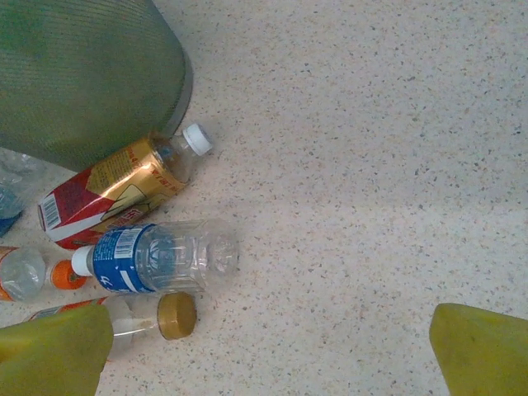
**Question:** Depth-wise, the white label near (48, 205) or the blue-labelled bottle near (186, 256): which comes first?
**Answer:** The blue-labelled bottle

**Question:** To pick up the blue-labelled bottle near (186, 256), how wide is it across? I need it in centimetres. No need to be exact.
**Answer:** 6 centimetres

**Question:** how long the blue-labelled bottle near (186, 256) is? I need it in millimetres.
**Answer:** 162 millimetres

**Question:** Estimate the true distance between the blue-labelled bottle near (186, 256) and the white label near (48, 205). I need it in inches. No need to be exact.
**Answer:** 7 inches

